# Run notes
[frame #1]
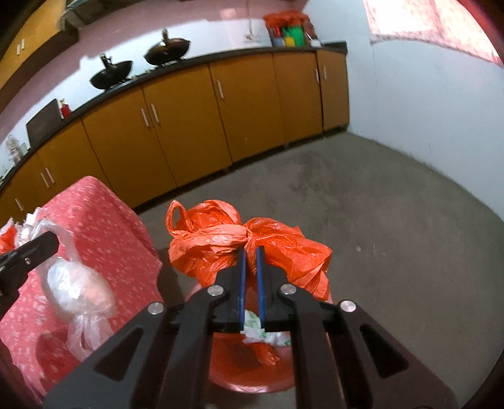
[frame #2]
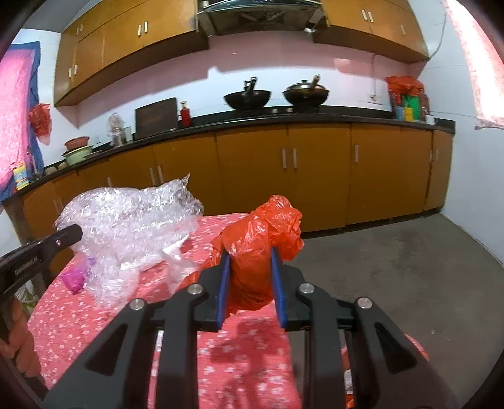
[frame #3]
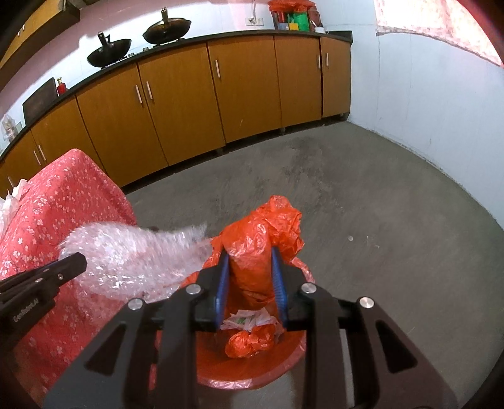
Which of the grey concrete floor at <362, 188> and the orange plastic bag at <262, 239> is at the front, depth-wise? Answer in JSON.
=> {"answer": "orange plastic bag"}
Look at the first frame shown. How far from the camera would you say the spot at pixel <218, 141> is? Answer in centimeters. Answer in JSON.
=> {"answer_cm": 110.5}
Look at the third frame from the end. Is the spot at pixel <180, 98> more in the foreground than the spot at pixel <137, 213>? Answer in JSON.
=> {"answer": true}
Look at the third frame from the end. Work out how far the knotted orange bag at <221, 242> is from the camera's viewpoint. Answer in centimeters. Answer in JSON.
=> {"answer_cm": 11.7}
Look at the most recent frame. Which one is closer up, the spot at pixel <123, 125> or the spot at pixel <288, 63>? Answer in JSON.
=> {"answer": "spot at pixel <123, 125>"}
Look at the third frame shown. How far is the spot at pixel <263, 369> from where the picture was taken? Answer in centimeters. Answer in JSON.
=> {"answer_cm": 19.4}
